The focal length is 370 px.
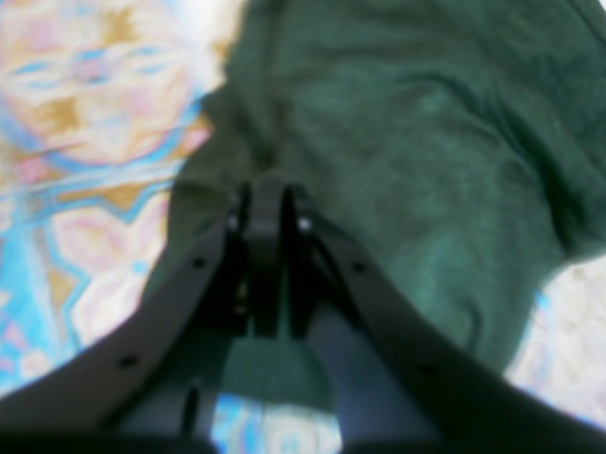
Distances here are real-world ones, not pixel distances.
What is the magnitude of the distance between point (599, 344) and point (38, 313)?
32.2cm

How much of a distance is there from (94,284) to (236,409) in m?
0.095

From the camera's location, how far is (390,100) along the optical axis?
16.9 cm

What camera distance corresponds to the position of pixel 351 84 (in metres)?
0.164

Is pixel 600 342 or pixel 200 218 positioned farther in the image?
pixel 600 342

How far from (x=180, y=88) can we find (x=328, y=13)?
72 millimetres

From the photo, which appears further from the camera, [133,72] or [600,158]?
[600,158]

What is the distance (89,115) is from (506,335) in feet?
0.750

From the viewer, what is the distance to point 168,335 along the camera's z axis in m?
0.061

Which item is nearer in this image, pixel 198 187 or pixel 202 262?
pixel 202 262

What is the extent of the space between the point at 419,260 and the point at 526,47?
11.0cm

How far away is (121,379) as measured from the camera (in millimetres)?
52

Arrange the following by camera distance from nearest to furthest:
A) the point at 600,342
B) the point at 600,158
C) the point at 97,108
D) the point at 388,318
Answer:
the point at 388,318
the point at 97,108
the point at 600,158
the point at 600,342

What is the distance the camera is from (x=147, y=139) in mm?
159

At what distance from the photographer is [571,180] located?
19.1 cm

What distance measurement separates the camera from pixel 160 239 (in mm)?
168

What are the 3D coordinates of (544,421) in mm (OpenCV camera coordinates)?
(32, 26, 51)

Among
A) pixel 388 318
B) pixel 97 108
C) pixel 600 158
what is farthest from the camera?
pixel 600 158

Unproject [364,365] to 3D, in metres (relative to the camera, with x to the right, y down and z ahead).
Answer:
(0.011, 0.025, 0.068)

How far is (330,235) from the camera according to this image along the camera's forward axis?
0.094 m

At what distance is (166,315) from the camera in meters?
0.066

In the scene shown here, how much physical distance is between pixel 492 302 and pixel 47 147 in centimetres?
22.2

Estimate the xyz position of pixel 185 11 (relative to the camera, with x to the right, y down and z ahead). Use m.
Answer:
(-0.050, -0.092, 0.154)
